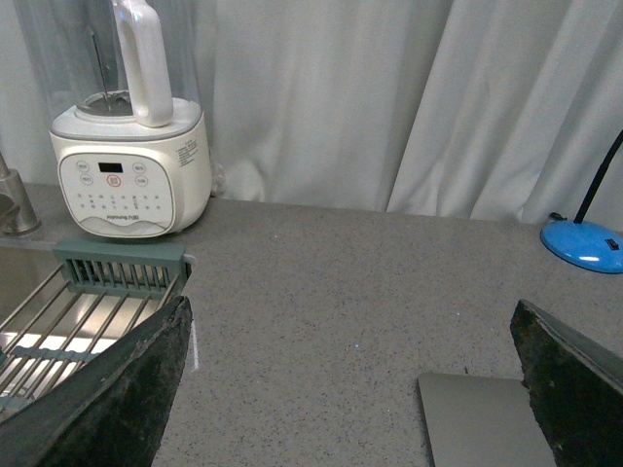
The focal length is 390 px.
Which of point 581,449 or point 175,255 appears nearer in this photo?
point 581,449

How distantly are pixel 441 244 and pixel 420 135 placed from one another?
18.3 cm

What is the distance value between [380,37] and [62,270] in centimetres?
58.9

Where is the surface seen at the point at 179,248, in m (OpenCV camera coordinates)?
(-0.198, 0.014, 0.585)

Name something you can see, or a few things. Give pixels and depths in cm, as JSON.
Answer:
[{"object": "white blender", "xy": [131, 146], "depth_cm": 50.0}, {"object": "rack", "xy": [73, 315], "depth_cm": 56.4}]

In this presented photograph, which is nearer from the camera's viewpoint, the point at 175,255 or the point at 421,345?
the point at 421,345

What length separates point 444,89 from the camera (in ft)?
1.947

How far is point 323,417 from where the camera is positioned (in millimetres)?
375

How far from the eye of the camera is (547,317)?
8.7 centimetres

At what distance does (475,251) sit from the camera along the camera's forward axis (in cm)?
63.4

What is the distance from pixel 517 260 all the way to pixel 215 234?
486 mm

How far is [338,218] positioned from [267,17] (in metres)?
0.338

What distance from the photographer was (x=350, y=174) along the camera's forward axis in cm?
68.2

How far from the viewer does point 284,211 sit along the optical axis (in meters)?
0.699

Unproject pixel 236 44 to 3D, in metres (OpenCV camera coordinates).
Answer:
(-0.117, -0.304, 0.602)

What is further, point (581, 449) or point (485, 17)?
point (485, 17)

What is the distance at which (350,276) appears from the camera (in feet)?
1.832

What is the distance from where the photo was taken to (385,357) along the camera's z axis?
1.449 ft
